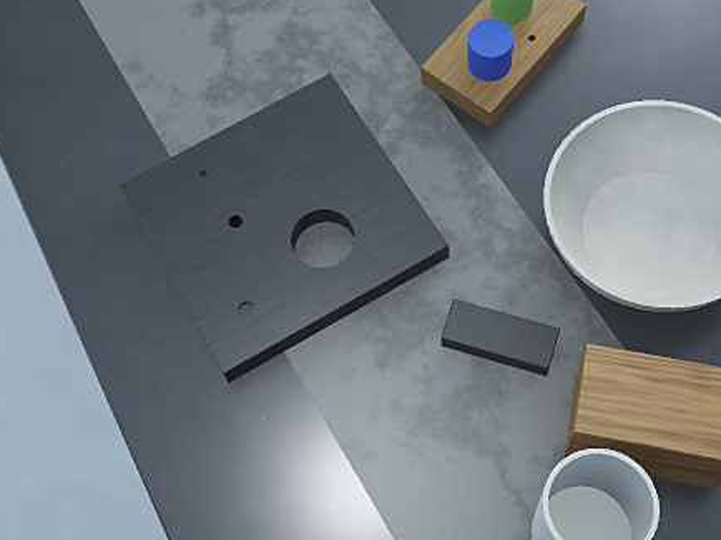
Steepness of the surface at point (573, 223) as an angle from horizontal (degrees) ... 48
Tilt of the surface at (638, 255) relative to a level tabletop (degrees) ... 0
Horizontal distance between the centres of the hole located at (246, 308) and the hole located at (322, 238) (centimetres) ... 7.4
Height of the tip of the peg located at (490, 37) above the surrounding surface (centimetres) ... 3.3
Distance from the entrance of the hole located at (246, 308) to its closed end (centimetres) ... 0.4
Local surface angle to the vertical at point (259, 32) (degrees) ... 90
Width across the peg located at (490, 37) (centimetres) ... 3.3
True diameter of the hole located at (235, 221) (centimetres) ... 1.0
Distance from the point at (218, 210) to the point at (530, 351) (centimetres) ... 24.5
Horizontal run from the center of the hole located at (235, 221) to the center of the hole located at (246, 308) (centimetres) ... 6.8
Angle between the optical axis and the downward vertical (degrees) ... 23
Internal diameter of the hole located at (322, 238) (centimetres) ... 4.6
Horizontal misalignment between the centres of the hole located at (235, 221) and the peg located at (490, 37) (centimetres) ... 22.6
